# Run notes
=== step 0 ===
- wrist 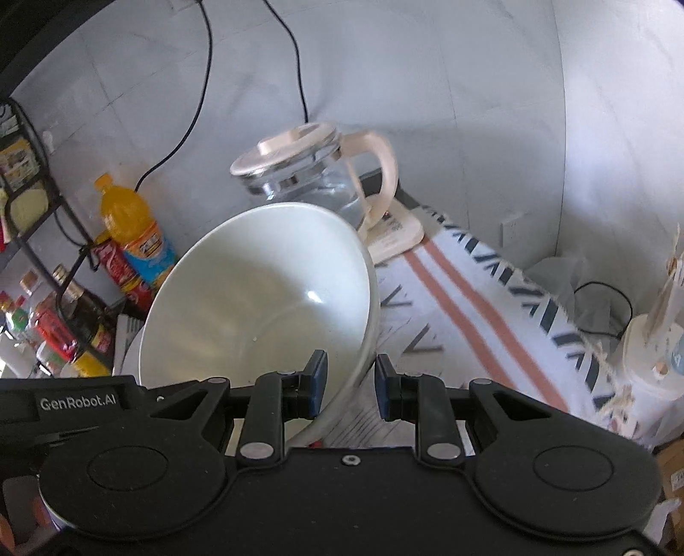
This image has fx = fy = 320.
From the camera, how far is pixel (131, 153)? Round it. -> 16 in
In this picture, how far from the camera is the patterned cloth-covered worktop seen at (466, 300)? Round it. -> 14 in
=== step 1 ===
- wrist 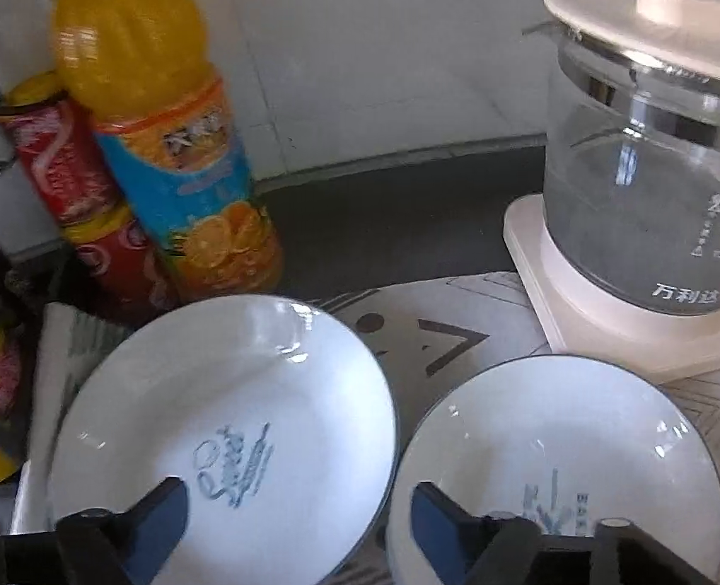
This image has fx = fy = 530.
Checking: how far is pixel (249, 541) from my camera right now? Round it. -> 10 in
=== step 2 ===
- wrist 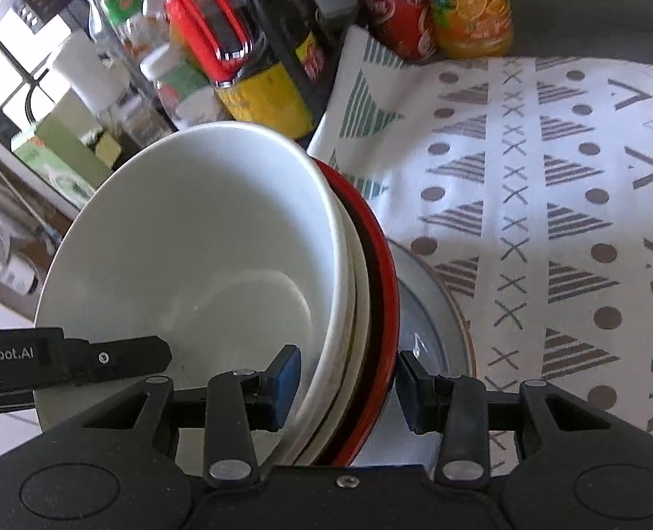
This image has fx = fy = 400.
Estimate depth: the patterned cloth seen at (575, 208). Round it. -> 9 in
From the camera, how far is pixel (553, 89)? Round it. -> 11 in
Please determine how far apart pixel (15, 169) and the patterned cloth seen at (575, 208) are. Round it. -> 59 in
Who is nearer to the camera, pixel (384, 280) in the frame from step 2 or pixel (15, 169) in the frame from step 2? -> Pixel (384, 280) in the frame from step 2
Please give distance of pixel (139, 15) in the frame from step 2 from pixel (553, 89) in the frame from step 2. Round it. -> 16 in
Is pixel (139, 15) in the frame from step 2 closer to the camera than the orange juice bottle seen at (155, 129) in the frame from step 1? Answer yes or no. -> No
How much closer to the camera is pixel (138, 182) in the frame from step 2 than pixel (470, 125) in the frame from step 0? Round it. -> 16 in
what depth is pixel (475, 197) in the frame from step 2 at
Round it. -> 10 in
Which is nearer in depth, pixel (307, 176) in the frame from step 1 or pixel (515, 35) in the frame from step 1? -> Pixel (515, 35) in the frame from step 1
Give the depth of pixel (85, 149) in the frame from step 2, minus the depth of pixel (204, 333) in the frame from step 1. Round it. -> 3 in
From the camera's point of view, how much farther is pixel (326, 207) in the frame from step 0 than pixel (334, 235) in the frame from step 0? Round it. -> 9 in
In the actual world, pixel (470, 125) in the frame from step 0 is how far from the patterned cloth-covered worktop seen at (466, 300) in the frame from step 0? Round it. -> 17 in
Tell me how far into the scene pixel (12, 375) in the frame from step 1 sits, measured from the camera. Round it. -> 11 in
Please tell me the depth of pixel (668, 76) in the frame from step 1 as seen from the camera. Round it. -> 7 in
